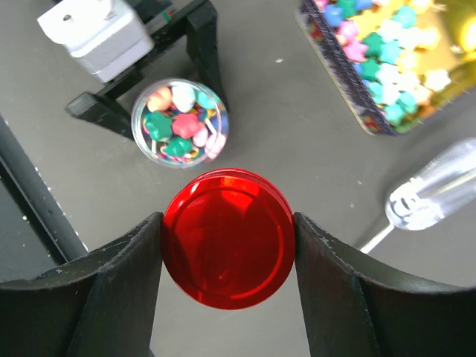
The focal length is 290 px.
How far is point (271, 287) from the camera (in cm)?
13.2
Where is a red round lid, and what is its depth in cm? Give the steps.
Position in the image: (228, 243)
Endpoints: (161, 239), (294, 239)
Size in the image = 294 - 161 = 133 px
Real size ≈ 6.0 cm
Distance from the camera = focal length × real size / size in the image = 290 × 6.0 / 133 = 13.1 cm
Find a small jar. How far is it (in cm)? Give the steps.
Position in the image: (179, 117)
Endpoints: (132, 123), (227, 123)
Size in the image = 227 - 132 = 95 px
Real size ≈ 8.0 cm
Distance from the camera = focal length × real size / size in the image = 290 × 8.0 / 95 = 24.4 cm
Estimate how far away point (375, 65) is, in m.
0.306
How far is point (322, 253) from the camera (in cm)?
9.9
